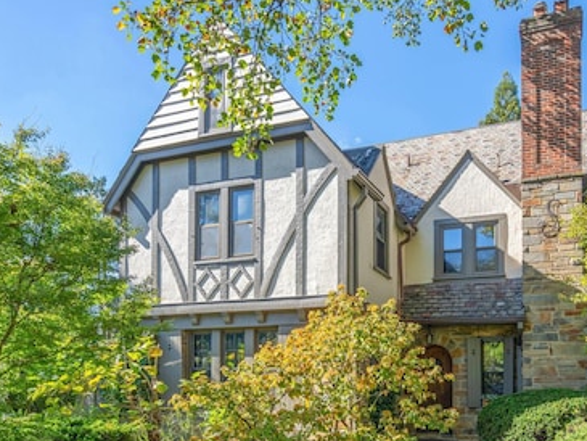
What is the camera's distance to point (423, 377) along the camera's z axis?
7.35 metres

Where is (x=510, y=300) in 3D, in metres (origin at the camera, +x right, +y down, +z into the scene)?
(4.92, 1.79, 11.73)

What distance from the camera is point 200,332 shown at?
1197cm

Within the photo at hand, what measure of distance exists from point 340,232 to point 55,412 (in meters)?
5.57

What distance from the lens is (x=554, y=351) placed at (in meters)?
10.2

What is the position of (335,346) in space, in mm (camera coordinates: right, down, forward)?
(579, 1732, 7385)

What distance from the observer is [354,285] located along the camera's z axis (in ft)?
35.1

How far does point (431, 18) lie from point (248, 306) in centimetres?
650

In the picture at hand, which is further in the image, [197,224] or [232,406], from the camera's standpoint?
[197,224]

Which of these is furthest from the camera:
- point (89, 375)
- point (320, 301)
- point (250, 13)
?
point (320, 301)

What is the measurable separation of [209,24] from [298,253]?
557cm

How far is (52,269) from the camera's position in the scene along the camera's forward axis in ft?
21.9

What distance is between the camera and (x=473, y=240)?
12937mm

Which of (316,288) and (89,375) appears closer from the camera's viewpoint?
(89,375)

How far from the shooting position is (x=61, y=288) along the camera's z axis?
6610mm

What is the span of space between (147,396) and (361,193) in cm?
595

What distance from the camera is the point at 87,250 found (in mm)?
6737

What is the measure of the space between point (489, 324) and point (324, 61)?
7.71 meters

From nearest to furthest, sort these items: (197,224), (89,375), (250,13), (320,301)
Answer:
(250,13) → (89,375) → (320,301) → (197,224)

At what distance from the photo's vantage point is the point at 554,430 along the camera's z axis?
8.15 m

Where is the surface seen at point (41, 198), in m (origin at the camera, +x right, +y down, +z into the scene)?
(-2.67, -0.21, 6.46)

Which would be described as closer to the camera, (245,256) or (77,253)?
(77,253)

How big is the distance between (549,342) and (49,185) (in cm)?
910
